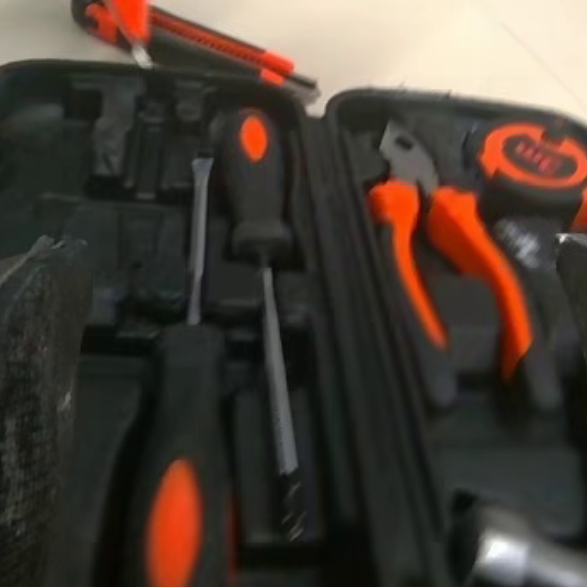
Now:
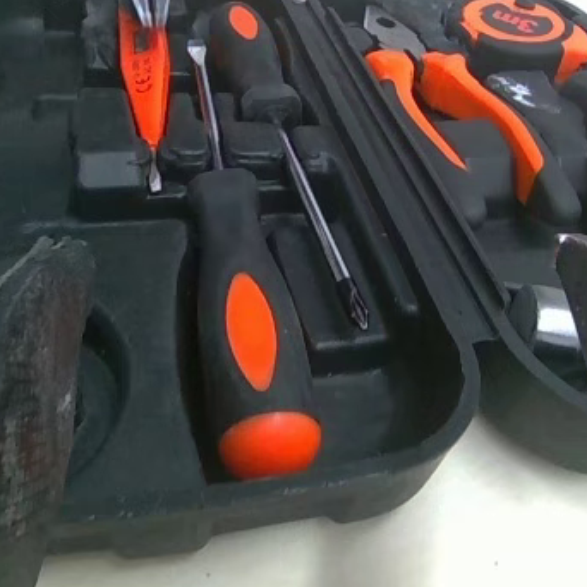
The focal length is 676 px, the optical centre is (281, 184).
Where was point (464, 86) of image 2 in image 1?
[467, 235]
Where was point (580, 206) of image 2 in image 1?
[561, 399]
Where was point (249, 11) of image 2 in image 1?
[263, 123]
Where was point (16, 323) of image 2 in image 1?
on the gripper
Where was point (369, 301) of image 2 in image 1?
[312, 493]
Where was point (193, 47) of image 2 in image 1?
[199, 159]
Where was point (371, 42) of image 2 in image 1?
[382, 169]
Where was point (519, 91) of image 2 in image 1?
[525, 245]
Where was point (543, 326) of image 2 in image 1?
[482, 561]
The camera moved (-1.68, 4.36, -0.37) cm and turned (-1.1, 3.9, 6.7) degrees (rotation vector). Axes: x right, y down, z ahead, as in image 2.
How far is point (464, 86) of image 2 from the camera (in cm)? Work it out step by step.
In image 1: (467, 235)
Lens distortion: small
With the camera's turn undone = (467, 235) rotated by (1.1, -3.9, -6.7) degrees = (422, 202)
Shift in y = 202 - 86 = 116 px
Pixels from centre = 202 - 184 = 18 px
Depth = (focal length × move down - pixels from centre × move ahead) / shift = (676 × 4.36 - 18 × (-0.37)) / 116 = (2947.36 - (-6.66)) / 116 = 2954.02 / 116 = 25.5 cm
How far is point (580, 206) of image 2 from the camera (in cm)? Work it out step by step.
In image 1: (561, 399)
Lens distortion: small
With the camera's turn undone = (561, 399) rotated by (1.1, -3.9, -6.7) degrees = (529, 349)
Shift in y = 349 - 206 = 143 px
Pixels from centre = 349 - 184 = 165 px
Depth = (focal length × move down - pixels from centre × move ahead) / shift = (676 × 4.36 - 165 × (-0.37)) / 143 = (2947.36 - (-61.05)) / 143 = 3008.41 / 143 = 21.0 cm
